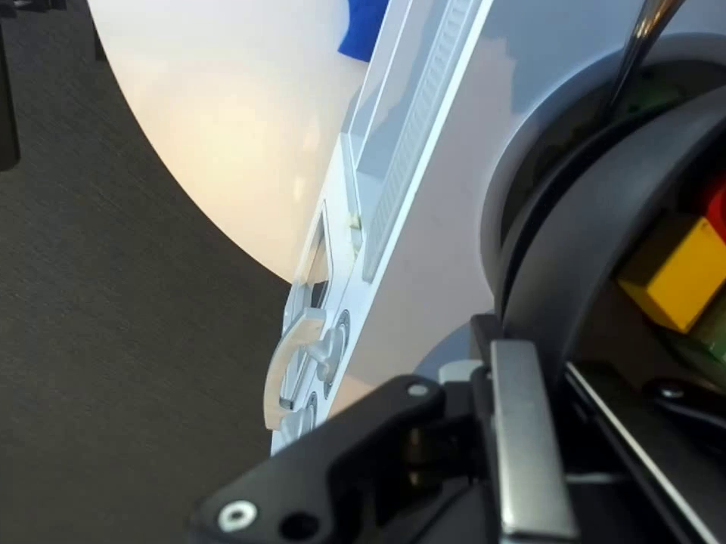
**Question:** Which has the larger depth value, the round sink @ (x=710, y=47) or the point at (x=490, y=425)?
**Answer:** the round sink @ (x=710, y=47)

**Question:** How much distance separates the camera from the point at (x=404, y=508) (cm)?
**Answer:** 11.4 cm

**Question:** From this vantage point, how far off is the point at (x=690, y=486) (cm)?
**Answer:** 7.8 cm

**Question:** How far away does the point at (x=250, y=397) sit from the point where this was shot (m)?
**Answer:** 1.902 m

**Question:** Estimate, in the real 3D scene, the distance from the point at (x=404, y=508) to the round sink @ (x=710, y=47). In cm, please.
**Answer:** 23.2 cm

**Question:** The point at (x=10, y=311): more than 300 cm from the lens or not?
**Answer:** no

